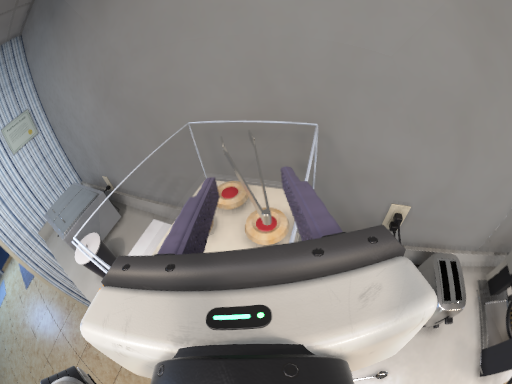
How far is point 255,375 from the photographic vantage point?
0.092 feet

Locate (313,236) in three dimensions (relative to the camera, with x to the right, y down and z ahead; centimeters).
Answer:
(2.9, 2.2, 9.7)

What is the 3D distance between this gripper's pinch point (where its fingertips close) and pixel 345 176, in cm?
39.1

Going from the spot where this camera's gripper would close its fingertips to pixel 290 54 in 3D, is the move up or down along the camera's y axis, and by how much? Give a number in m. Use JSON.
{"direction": "up", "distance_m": 0.276}

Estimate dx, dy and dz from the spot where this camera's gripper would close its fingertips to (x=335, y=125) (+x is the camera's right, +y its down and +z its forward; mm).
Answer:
(191, -145, 215)

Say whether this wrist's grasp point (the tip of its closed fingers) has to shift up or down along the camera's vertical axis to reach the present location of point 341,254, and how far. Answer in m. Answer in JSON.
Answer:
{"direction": "down", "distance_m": 0.033}

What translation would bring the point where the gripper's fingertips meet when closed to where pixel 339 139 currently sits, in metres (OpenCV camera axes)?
(0.208, -0.117, 0.235)

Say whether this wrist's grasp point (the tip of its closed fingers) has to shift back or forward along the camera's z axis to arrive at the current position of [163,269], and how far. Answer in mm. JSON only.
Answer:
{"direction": "back", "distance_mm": 137}

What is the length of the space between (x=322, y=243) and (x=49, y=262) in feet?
6.748

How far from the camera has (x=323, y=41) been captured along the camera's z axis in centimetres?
30.4

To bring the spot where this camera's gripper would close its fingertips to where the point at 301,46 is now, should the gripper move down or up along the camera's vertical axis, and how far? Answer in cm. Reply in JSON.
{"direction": "up", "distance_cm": 28.6}

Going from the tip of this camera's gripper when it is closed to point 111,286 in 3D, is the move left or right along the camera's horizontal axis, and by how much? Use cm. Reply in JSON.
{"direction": "left", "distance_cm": 5.6}

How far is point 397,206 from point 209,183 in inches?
22.26

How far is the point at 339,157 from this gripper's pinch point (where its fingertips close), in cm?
35.5

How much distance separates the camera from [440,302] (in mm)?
349

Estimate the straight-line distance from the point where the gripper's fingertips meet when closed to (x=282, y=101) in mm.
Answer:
304

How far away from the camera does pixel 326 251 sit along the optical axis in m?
0.070

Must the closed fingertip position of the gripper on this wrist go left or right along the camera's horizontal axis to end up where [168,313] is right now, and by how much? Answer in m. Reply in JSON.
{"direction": "left", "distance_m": 0.021}

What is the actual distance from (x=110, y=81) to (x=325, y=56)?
2.330 ft

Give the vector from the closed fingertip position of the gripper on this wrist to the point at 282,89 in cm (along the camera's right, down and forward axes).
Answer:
(6.6, -22.0, 20.0)
